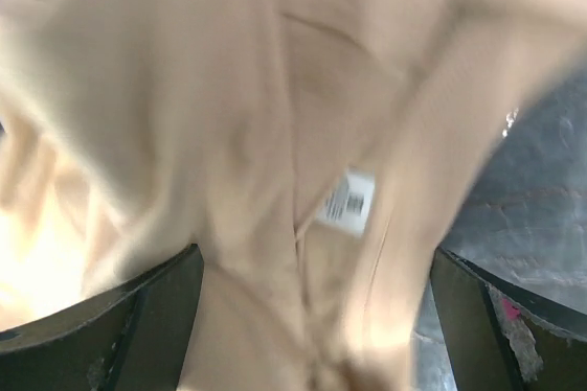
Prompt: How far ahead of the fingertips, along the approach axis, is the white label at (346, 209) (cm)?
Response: 2.2

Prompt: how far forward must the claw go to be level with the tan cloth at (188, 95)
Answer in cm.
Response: 4.5

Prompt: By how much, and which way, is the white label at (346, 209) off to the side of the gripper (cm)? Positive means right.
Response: 1.3

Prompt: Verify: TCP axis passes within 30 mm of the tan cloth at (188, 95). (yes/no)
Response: No

